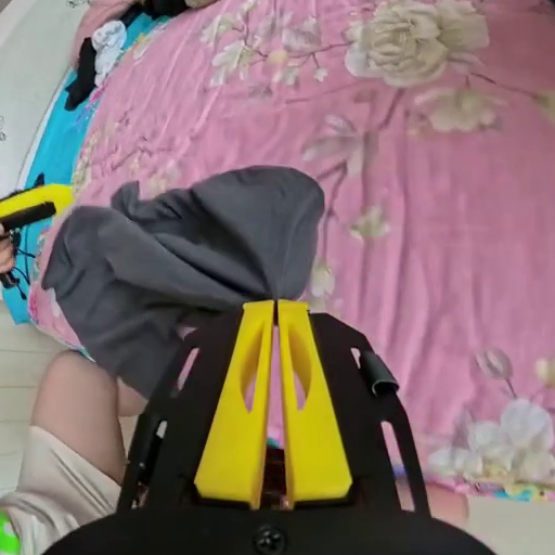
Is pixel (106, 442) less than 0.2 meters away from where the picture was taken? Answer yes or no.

no

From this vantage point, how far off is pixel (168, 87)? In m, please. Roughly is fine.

0.42 meters.

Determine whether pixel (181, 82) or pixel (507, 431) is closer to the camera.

Pixel (507, 431), by the look of it.

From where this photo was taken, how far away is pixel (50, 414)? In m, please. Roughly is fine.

I'd say 0.38 meters.

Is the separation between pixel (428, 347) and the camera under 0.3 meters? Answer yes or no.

yes

